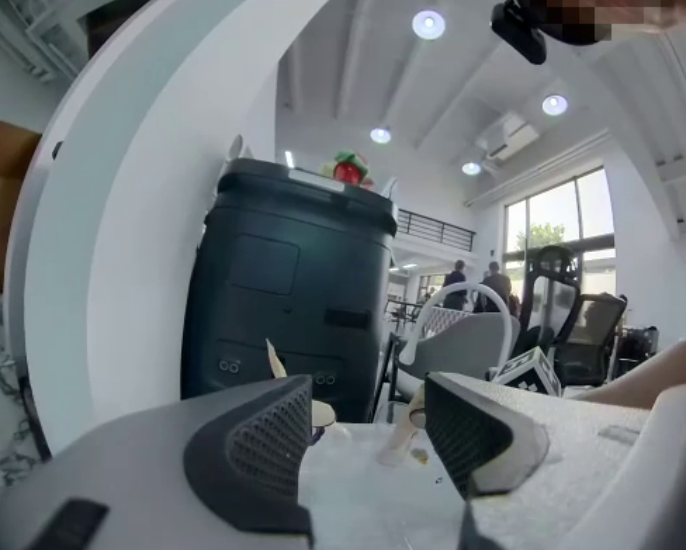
Query: Say whether point (496,144) is located less than 3 meters from the camera that shot this. True or false?
Result: False
Query: Say whether point (480,154) is located less than 2 meters from the camera that shot this. True or false?
Result: False
Query: Say whether point (325,196) is located less than 0.2 meters from the camera that shot this. True or false?
Result: False
